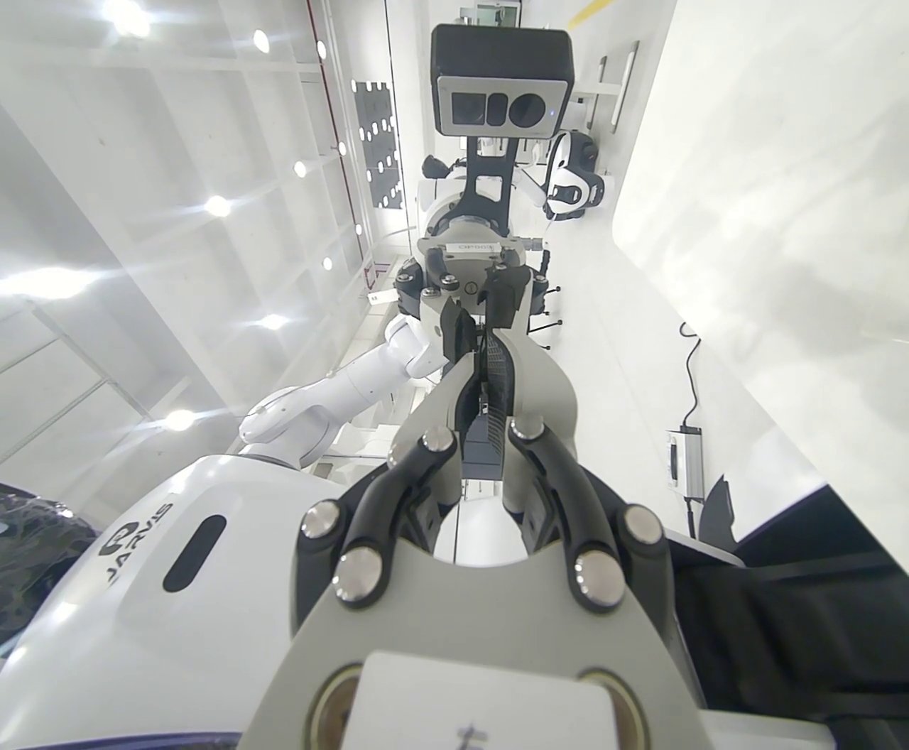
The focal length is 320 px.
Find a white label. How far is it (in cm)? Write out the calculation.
Pixel: (412, 702)
Endpoints: (354, 700), (610, 700)
Size in the image = 610 - 354 = 256 px
Actual size ≈ 3.8 cm
Distance from the camera = focal length × actual size / size in the image = 320 × 3.8 / 256 = 4.8 cm
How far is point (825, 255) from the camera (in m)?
0.227
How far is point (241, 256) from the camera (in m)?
4.622
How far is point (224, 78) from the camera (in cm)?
424.0
